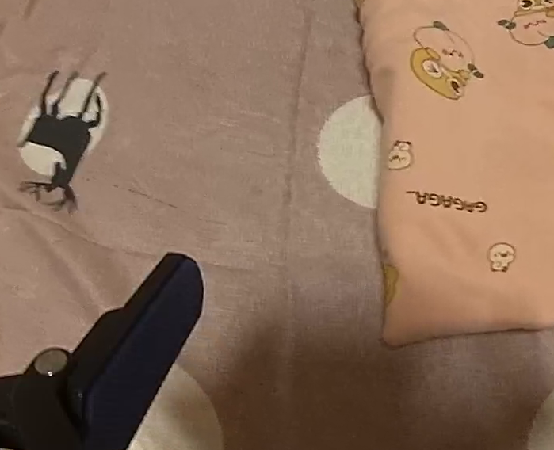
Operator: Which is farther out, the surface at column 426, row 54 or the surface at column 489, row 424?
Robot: The surface at column 426, row 54
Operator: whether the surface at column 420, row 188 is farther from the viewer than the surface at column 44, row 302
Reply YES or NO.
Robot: NO
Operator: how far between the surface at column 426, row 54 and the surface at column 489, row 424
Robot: 17.6 centimeters
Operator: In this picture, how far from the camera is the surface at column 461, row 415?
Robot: 19.0 centimeters
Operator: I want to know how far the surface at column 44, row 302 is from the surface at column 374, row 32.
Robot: 22.7 centimeters
